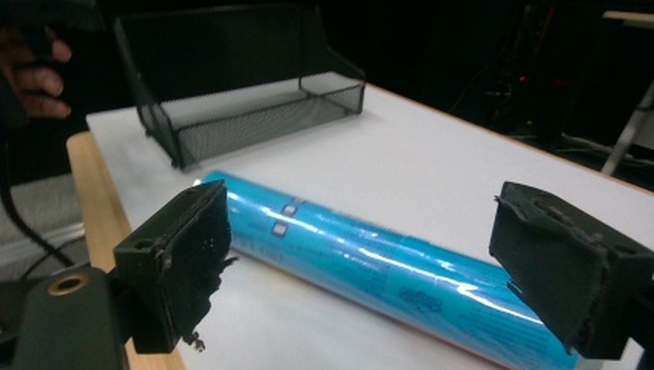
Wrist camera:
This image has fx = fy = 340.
Prompt: Find the depth of the basket @ (249,100). (in cm) Round it.
Response: 62 centimeters

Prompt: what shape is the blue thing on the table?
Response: Long cylinder

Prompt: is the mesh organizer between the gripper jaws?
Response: No, it's behind them

Prompt: How far off is the roll @ (370,267) from whoever took this picture (cm)? Round it.
Response: 23 centimeters

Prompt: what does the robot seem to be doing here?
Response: It seems to be lining up its open gripper to grab the blue item on the table.

